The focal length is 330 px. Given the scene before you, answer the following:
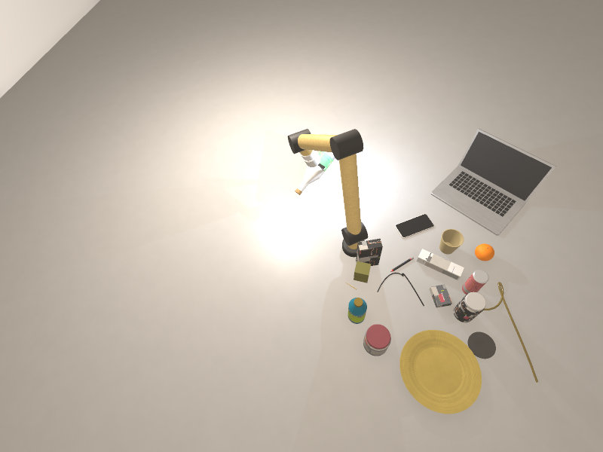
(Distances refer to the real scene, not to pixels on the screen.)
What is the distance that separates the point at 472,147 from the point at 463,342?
2.823ft

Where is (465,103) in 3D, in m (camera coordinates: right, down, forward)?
(0.906, -0.677, 1.836)

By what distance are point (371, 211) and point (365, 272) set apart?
0.350 meters

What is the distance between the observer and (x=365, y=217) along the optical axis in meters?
1.508

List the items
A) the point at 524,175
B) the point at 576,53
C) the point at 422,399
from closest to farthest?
1. the point at 422,399
2. the point at 524,175
3. the point at 576,53

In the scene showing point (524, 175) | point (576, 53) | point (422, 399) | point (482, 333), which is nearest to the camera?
point (422, 399)

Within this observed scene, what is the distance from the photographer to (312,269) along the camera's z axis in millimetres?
1397

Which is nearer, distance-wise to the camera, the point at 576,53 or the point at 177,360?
the point at 177,360

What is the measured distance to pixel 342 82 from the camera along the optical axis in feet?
6.680

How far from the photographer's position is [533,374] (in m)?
1.114

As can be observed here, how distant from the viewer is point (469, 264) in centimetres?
134.2

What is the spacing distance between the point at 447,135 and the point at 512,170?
40.2 centimetres

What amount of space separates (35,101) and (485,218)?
282.7 centimetres

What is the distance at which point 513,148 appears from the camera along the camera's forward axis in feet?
4.530

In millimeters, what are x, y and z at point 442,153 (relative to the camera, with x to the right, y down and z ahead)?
(708, -364, 1663)

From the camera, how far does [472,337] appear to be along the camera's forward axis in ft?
3.911

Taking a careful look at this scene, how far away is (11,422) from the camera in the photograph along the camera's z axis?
119.3 centimetres

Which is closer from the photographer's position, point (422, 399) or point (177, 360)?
point (422, 399)

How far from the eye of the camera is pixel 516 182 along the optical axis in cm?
143.7

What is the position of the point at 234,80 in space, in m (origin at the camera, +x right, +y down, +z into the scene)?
(-0.433, -0.946, 2.154)

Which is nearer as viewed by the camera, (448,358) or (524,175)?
(448,358)

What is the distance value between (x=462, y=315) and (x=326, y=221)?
0.658 meters

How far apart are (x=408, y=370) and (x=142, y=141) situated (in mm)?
1807
